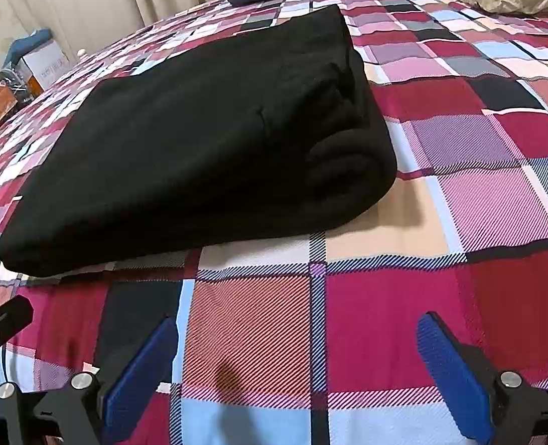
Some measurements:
Estimate how far the surface at (411,90) lies from the surface at (130,48) in the physical scene. No need to be exact. 86 cm
How far does the surface at (294,65) lie from the point of view of this shot? No need to be exact. 15 cm
Guess how far the surface at (454,108) is from the lens. No need to be exact. 19 cm
Which is more close to camera, the surface at (411,90) or the surface at (130,48)? the surface at (411,90)
camera distance: the surface at (178,106) less than the surface at (196,38)? Reply YES or NO. YES
how far away is the surface at (154,14) from the camera in this shot
No need to be exact. 126 cm
